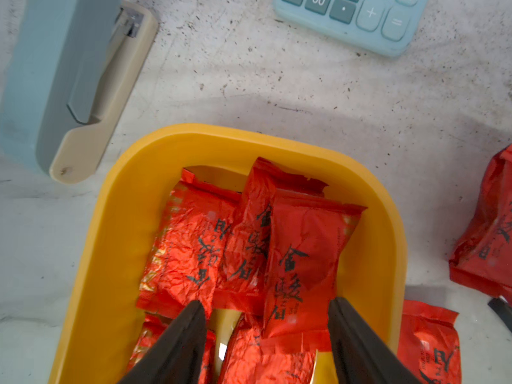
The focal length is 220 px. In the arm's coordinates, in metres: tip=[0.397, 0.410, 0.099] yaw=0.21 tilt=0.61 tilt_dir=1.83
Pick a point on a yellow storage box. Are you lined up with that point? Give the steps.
Yellow storage box: at (219, 152)
Where the gripper would land, going straight down: (268, 289)
Offset right in the picture ≈ -0.033 m
Offset up in the picture ≈ 0.079 m
Picture right, in the arm's axes = (cos(yaw), sin(yaw)) = (cos(0.21), sin(0.21)) = (0.978, 0.208)
Picture up, in the arm's axes = (-sin(yaw), cos(yaw)) = (-0.208, 0.978)
Move = offset right · picture right + offset up · picture up = -0.033 · (0.978, 0.208) + 0.079 · (-0.208, 0.978) = (-0.049, 0.070) m
New position = tip + move = (0.397, 0.410) + (-0.049, 0.070) = (0.348, 0.480) m
Length of the move = √((-0.049)² + 0.070²) = 0.085 m
Lined up (within 0.02 m)? 0.085 ≥ 0.02, so no
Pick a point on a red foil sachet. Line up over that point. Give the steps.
Red foil sachet: at (313, 223)
Where the gripper would land, going straight down: (268, 289)
Offset right in the picture ≈ 0.025 m
Offset up in the picture ≈ 0.037 m
Picture right, in the arm's axes = (cos(yaw), sin(yaw)) = (cos(0.21), sin(0.21)) = (0.978, 0.208)
Picture up, in the arm's axes = (-sin(yaw), cos(yaw)) = (-0.208, 0.978)
Move = offset right · picture right + offset up · picture up = 0.025 · (0.978, 0.208) + 0.037 · (-0.208, 0.978) = (0.017, 0.041) m
New position = tip + move = (0.397, 0.410) + (0.017, 0.041) = (0.414, 0.451) m
Length of the move = √(0.017² + 0.041²) = 0.044 m
Lined up already (within 0.02 m)? 0.044 ≥ 0.02, so no
